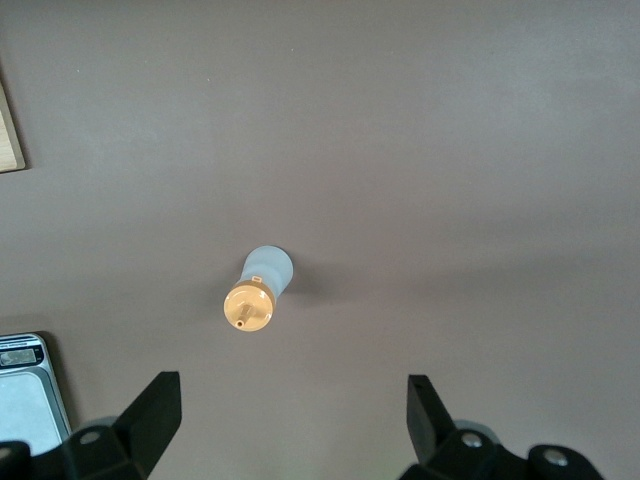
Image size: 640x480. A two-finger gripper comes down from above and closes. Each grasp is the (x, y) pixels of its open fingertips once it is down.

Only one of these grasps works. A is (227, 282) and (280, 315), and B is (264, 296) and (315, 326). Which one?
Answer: A

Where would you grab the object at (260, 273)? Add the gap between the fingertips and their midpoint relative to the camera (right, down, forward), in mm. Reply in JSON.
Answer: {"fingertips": [[224, 282], [283, 313]], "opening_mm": 72, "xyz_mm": [-75, 62, 423]}

